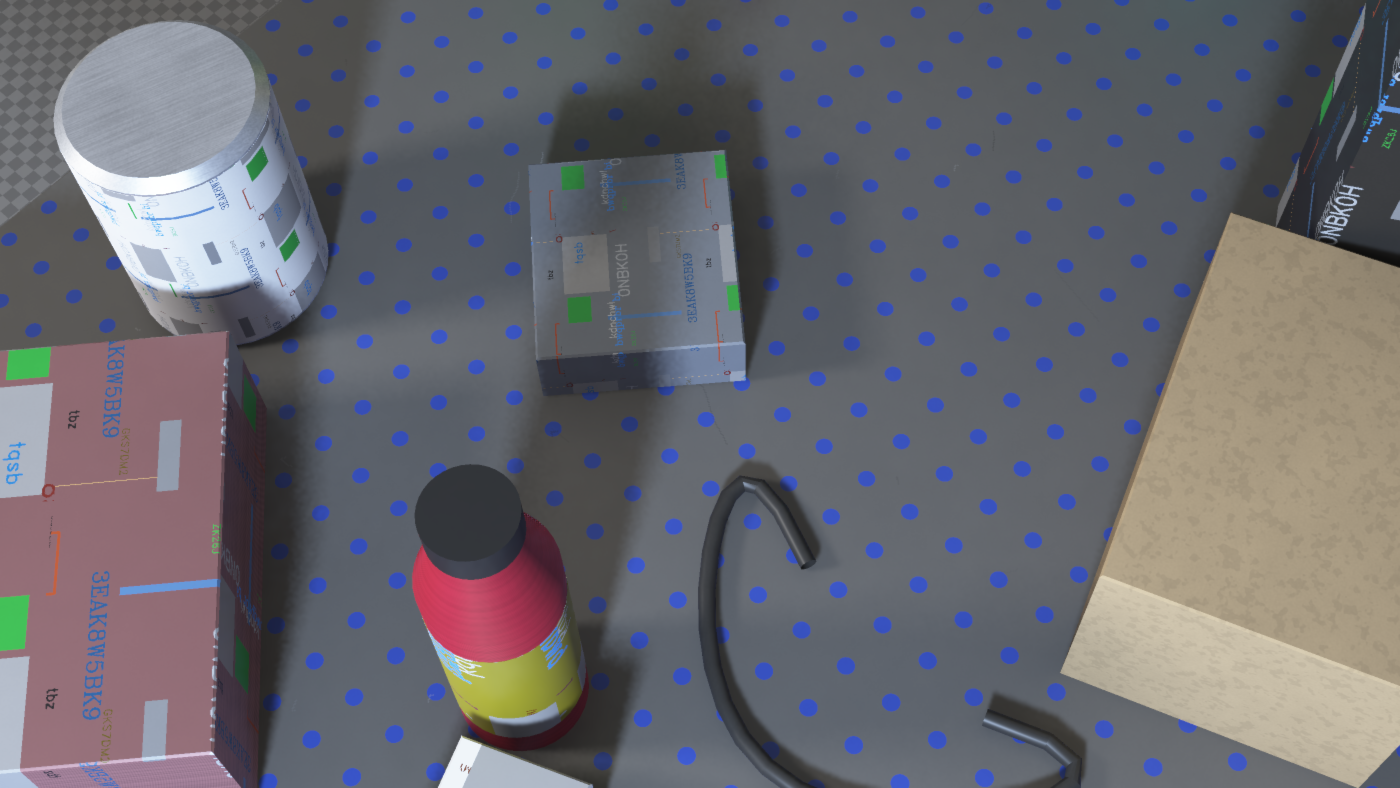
(1) what is distance of the can @ <194, 178> to the camera
A: 138 mm B: 382 mm C: 636 mm D: 229 mm
Solution: C
(2) At what distance from the camera does the bottle @ <498, 610> appear?
A: 552 mm B: 263 mm C: 125 mm
Solution: A
(3) Please report the distance between the lens and the box @ <635, 273>.
A: 339 mm B: 490 mm C: 706 mm
Solution: C
(4) How far off is the spot at <1305, 603> from whoever took this picture?
A: 167 mm B: 577 mm C: 311 mm
Solution: B
(5) does the spot at <109, 386> sit further than 490 mm away from the lens
A: Yes B: No
Solution: A
(6) Checking: how far is the spot at <1181, 323> from my camera right now?
A: 509 mm B: 724 mm
Solution: B
(7) Can you tell how far the spot at <1358, 235> is from the camera?
A: 360 mm B: 636 mm
Solution: B
(8) What's the camera depth reading for the spot at <622, 203>?
A: 721 mm B: 2803 mm C: 1422 mm D: 366 mm
Solution: A
